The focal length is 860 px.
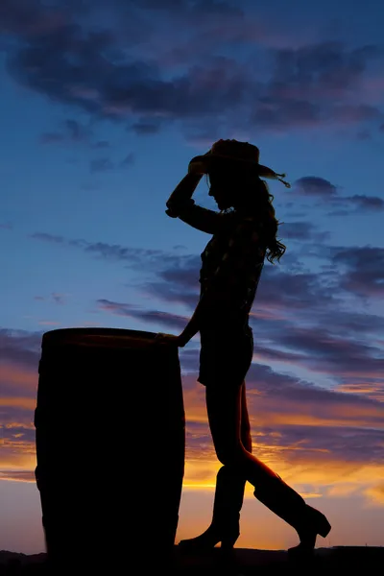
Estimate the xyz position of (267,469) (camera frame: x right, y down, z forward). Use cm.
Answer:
(53, 129, 613)

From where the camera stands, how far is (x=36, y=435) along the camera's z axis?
5.77 meters

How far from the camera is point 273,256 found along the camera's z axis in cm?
630

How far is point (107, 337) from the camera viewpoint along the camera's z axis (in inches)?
229

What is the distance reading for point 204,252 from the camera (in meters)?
6.07

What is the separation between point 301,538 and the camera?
617 centimetres

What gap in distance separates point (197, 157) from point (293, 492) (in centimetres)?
248

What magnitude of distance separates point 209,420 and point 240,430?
0.93 ft

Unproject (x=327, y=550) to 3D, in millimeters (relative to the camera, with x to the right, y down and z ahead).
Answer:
(1032, 1995, 6566)

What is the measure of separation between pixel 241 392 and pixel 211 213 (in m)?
1.31

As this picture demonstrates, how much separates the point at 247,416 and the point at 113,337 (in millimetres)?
1230

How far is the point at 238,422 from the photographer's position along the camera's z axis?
5.99m

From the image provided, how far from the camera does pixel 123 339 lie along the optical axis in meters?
5.84

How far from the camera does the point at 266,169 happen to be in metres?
6.27

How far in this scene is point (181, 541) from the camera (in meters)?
6.21

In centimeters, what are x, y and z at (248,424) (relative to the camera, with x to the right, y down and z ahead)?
(41, 101, 637)
